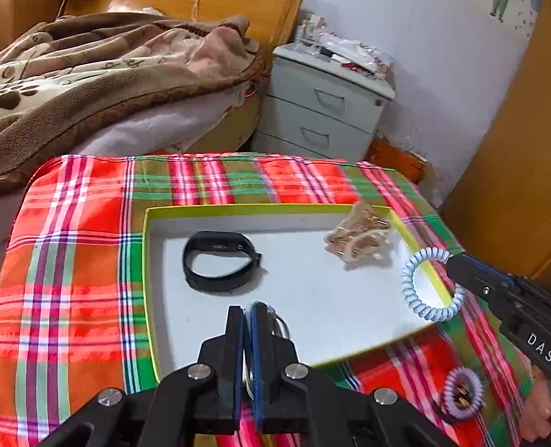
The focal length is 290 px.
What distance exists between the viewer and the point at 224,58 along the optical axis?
692mm

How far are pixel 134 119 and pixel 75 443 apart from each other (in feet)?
1.644

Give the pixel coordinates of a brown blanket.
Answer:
[16, 96]

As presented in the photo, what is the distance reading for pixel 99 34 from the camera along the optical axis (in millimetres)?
810

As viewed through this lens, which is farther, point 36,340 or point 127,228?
point 127,228

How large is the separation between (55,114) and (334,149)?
820mm

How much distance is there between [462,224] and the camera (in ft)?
3.728

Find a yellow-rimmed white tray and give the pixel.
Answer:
(152, 292)

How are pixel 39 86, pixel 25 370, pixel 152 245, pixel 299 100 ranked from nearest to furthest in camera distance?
1. pixel 25 370
2. pixel 152 245
3. pixel 39 86
4. pixel 299 100

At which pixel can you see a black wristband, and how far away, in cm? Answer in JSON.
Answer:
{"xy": [220, 262], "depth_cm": 24.3}

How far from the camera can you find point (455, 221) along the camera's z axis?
1.204m

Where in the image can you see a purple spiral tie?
(460, 393)

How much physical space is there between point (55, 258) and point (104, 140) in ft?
0.883

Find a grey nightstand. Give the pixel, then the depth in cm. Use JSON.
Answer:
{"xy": [324, 110], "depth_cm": 87.0}

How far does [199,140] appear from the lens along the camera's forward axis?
0.654 m

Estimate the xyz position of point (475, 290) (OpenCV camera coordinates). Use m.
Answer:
(0.133, 0.041, 0.152)

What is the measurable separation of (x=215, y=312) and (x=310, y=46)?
900 millimetres

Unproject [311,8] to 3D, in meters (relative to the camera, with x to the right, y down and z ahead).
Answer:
(0.190, -0.982, 1.041)

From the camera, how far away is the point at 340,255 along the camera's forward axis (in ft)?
0.958

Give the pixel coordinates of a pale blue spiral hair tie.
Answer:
(427, 285)

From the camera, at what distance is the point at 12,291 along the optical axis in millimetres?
153

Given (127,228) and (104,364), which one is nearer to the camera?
(104,364)

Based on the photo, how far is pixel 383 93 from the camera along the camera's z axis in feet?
2.584
